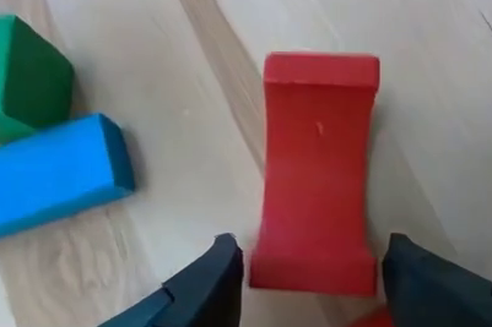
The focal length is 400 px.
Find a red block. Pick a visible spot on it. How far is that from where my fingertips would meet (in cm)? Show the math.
Where the fingertips would meet: at (311, 256), depth ≈ 11.0 cm
Red block: at (313, 257), depth ≈ 10.9 cm
Ahead = object depth - fingertip depth = 10.9 - 11.0 = -0.1 cm
Right of the fingertips ≈ 0.0 cm
Down from the fingertips ≈ 0.0 cm
Distance = √(ahead² + right² + down²) = √((-0.1)² + 0.0² + 0.0²) = 0.1 cm
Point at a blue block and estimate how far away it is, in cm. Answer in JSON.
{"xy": [23, 184], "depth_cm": 11.5}
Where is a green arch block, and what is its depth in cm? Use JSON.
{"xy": [3, 98], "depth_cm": 10.6}
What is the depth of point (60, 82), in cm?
13.0
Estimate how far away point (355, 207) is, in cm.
11.4
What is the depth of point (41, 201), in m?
0.115
